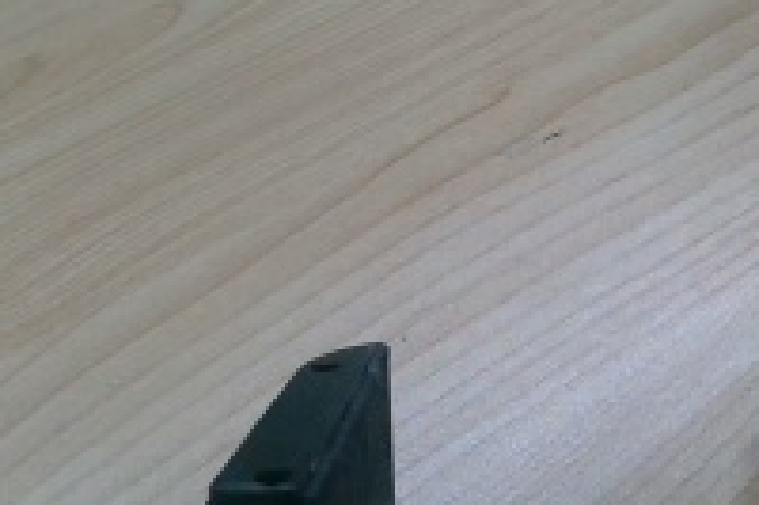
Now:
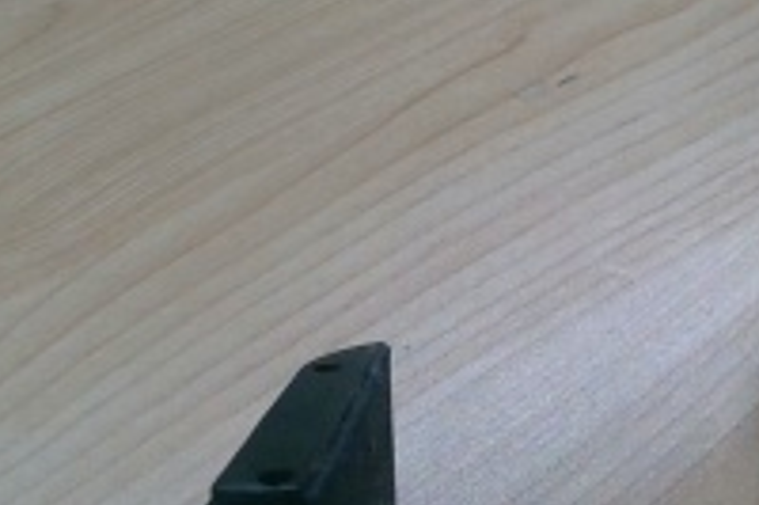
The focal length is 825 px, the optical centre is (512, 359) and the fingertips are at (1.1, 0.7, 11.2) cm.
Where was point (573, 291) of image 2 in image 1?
[560, 361]
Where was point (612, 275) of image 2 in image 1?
[600, 344]
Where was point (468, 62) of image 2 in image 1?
[451, 118]
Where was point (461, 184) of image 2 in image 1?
[444, 247]
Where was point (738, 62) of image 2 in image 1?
[725, 117]
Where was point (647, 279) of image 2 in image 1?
[635, 348]
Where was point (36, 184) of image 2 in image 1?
[6, 249]
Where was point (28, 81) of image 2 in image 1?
[0, 140]
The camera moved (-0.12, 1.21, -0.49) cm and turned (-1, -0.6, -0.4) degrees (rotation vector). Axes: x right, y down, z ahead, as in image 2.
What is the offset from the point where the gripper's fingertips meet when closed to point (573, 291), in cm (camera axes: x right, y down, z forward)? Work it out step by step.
In image 1: (560, 361)
Lens distortion: small
Corrected for the turn = (560, 361) rotated by (1, 0.6, 0.4) degrees = (569, 347)
Parallax in y = 347 - 291 = 56 px
Pixels from centre = 347 - 359 = -12 px
Depth = (focal length * move down - pixels from centre * move ahead) / parallax = (825 * 1.21 - (-12) * (-0.49)) / 56 = (998.25 - 5.88) / 56 = 992.37 / 56 = 17.7 cm
Right of the camera = (x - centre x) * depth / focal length = (573 - 512) * 17.7 / 825 = 1.3 cm
Down from the camera = (y - centre y) * depth / focal length = (291 - 359) * 17.7 / 825 = -1.5 cm
Offset = (right, down, depth) - fingertips = (1.3, -1.5, 17.7) - (1.1, 0.7, 11.2) = (0.2, -2.2, 6.5) cm
Between the fingers? no
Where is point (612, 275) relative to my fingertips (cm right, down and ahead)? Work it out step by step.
In image 1: (600, 344)
Lens distortion: small
Corrected for the turn = (600, 344) rotated by (1, 0.6, 0.4) degrees = (609, 330)
Parallax in y = 330 - 275 = 55 px
Pixels from centre = 330 - 359 = -29 px
Depth = (focal length * move down - pixels from centre * move ahead) / parallax = (825 * 1.21 - (-29) * (-0.49)) / 55 = (998.25 - 14.21) / 55 = 984.04 / 55 = 17.9 cm
Right of the camera = (x - centre x) * depth / focal length = (612 - 512) * 17.9 / 825 = 2.2 cm
Down from the camera = (y - centre y) * depth / focal length = (275 - 359) * 17.9 / 825 = -1.8 cm
Offset = (right, down, depth) - fingertips = (2.2, -1.8, 17.9) - (1.1, 0.7, 11.2) = (1.1, -2.5, 6.7) cm
Between the fingers? no
